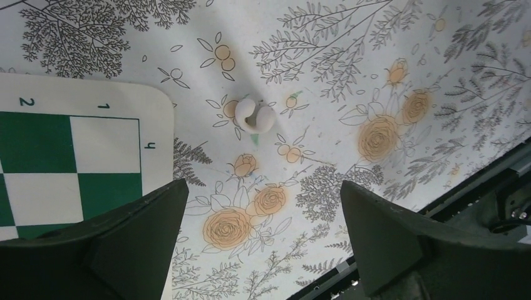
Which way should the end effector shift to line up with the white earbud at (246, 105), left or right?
Aligning the TCP with the white earbud at (246, 105) requires a shift to the left.
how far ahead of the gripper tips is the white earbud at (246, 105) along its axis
The white earbud at (246, 105) lies ahead of the gripper tips, along the gripper axis, by 6 cm.
